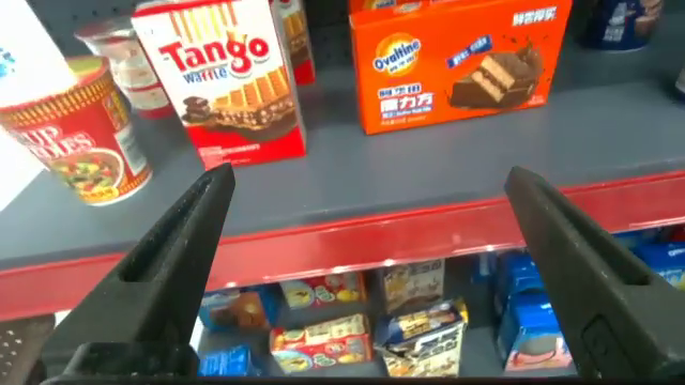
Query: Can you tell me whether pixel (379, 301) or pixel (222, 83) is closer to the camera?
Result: pixel (222, 83)
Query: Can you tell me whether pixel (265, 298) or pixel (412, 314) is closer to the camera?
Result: pixel (412, 314)
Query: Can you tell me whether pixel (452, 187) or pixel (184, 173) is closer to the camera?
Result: pixel (452, 187)
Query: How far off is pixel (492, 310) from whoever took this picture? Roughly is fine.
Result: roughly 24 in
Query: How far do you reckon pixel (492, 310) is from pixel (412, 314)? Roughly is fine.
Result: roughly 9 in
